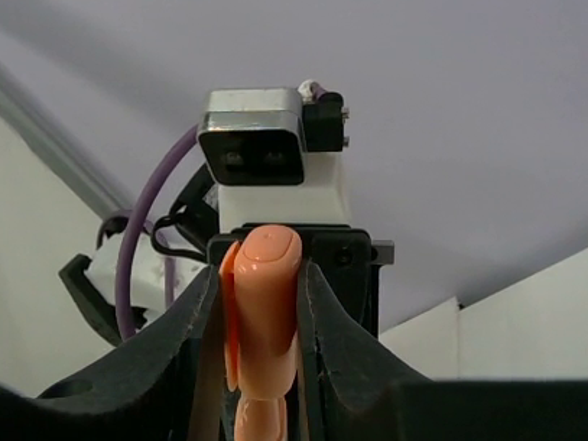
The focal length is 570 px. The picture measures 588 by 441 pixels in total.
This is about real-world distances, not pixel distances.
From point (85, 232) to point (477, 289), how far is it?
556 millimetres

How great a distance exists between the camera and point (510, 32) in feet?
1.906

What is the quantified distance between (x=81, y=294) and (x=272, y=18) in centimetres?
35.5

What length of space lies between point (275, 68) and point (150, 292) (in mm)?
321

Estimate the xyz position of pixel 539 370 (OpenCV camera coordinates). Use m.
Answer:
(0.240, 0.146, 0.564)

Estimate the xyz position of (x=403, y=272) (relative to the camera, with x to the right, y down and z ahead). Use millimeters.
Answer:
(146, 69, 768)

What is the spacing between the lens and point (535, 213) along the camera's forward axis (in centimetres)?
67.9

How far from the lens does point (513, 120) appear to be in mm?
628

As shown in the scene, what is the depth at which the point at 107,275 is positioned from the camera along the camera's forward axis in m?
0.497

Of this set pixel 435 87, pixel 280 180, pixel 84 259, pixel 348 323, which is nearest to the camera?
pixel 348 323

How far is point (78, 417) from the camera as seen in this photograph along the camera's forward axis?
1.62 inches

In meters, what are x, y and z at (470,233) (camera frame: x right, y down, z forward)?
(0.218, 0.016, 0.714)

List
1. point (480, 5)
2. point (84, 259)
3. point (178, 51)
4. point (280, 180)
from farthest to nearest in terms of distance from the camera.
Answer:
point (178, 51) > point (480, 5) > point (84, 259) > point (280, 180)

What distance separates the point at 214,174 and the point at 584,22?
481mm

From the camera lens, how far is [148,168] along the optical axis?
77.5cm

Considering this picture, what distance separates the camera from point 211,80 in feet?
2.244

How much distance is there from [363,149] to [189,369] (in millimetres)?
621

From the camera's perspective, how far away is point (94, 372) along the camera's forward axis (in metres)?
0.080

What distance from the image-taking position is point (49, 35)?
701 millimetres

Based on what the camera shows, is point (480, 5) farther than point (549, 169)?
No

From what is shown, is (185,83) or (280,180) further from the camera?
(185,83)

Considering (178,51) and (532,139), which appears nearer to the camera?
(532,139)

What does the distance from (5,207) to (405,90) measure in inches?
23.49
